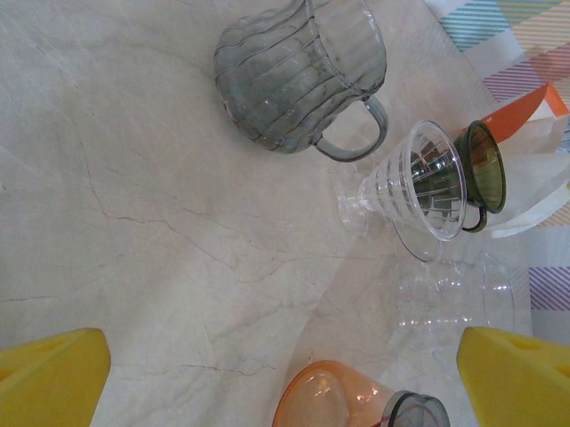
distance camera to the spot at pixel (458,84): 592 mm
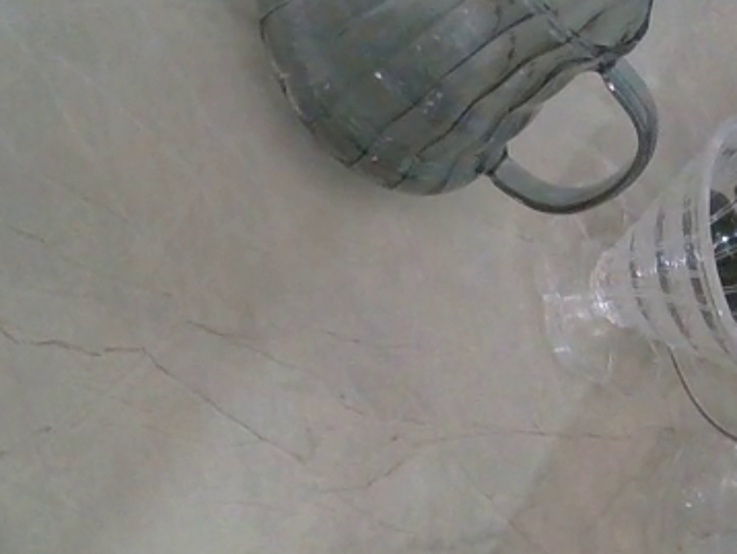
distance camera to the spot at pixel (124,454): 216 mm
